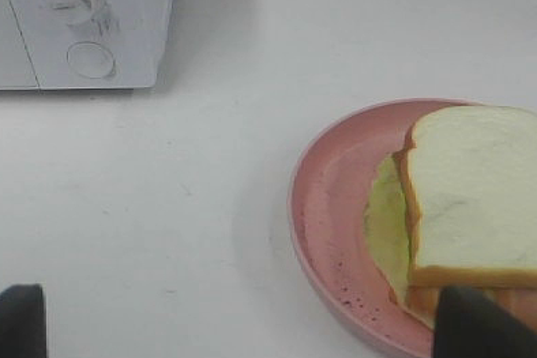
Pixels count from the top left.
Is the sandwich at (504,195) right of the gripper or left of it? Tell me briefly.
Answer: With respect to the fingers, the sandwich at (504,195) is located on the right.
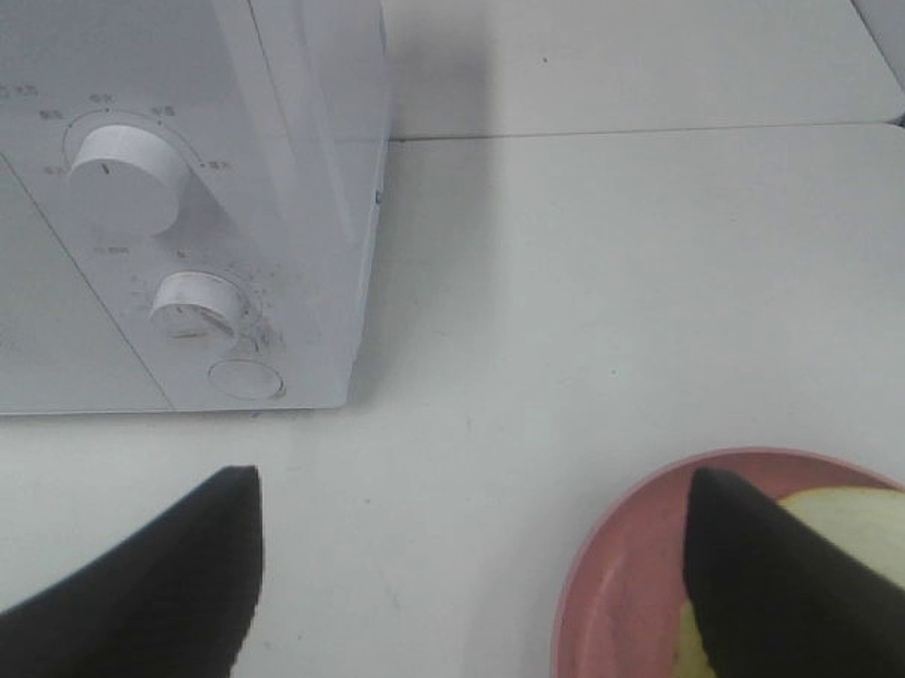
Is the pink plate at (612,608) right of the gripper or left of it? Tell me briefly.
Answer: With respect to the fingers, the pink plate at (612,608) is located on the right.
